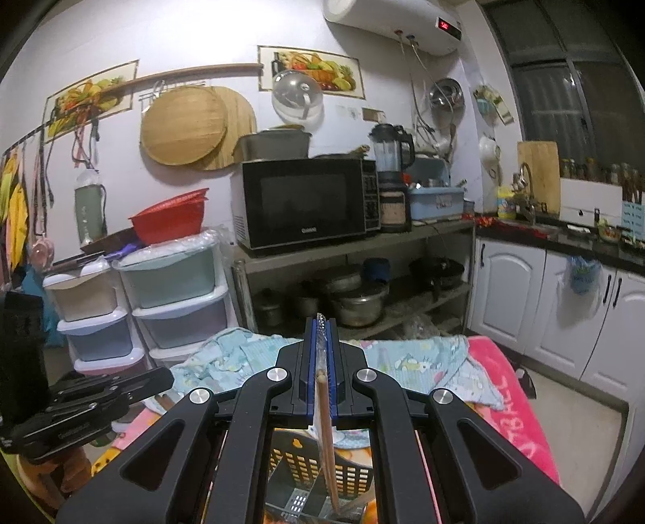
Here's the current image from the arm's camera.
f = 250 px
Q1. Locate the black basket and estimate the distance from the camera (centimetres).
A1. (306,468), 22.1 cm

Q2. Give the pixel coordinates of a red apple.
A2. Not in the image

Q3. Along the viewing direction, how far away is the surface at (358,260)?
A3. 128.7 cm

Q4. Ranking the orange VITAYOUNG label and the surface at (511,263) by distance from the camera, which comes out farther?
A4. Not in the image

